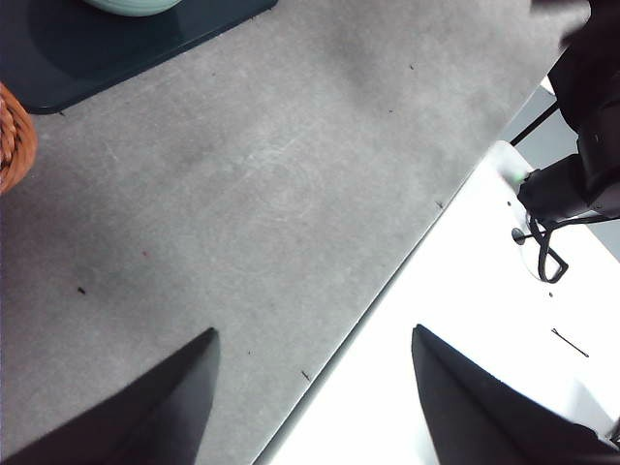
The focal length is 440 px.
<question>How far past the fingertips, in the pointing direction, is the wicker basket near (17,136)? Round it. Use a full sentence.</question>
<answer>Only counting the approach direction, the wicker basket near (17,136) is forward of the fingertip plane by 12 cm.</answer>
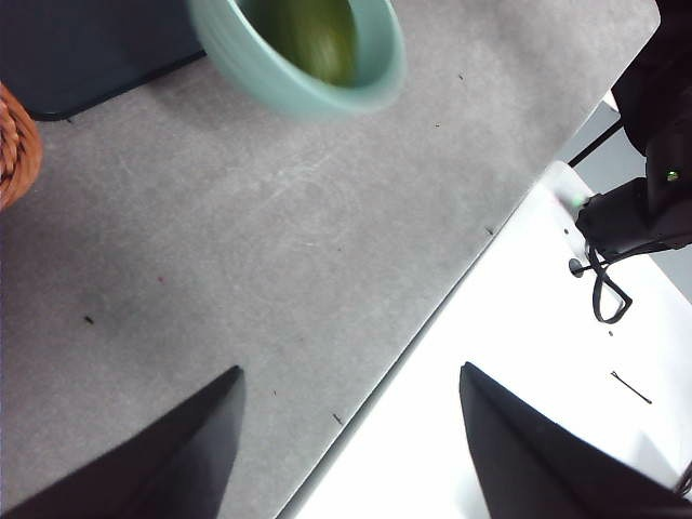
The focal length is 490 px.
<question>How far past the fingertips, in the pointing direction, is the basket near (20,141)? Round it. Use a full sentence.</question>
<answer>Only counting the approach direction, the basket near (20,141) is forward of the fingertip plane by 12 cm.</answer>
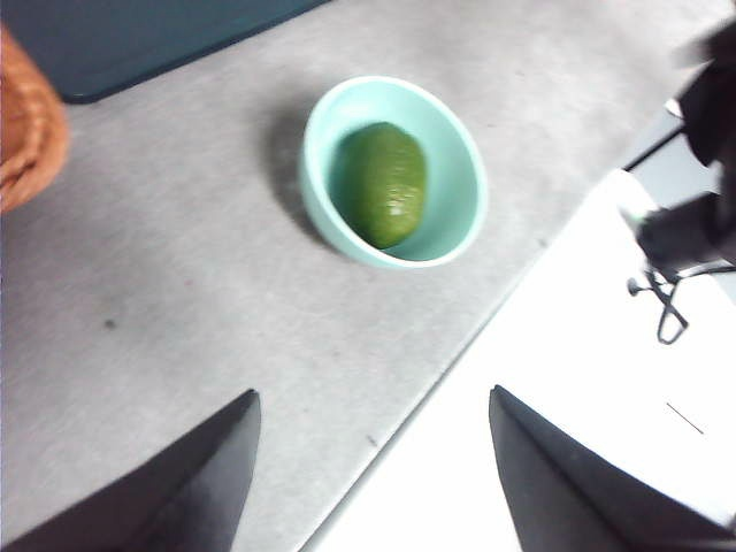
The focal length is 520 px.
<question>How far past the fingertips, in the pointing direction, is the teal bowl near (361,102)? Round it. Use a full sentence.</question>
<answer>Only counting the approach direction, the teal bowl near (361,102) is forward of the fingertip plane by 25 cm.</answer>
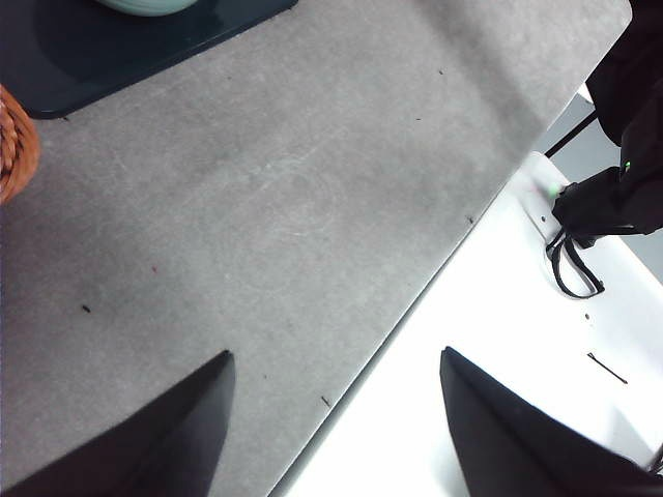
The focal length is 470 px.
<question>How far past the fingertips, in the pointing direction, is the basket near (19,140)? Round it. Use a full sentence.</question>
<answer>Only counting the approach direction, the basket near (19,140) is forward of the fingertip plane by 12 cm.</answer>
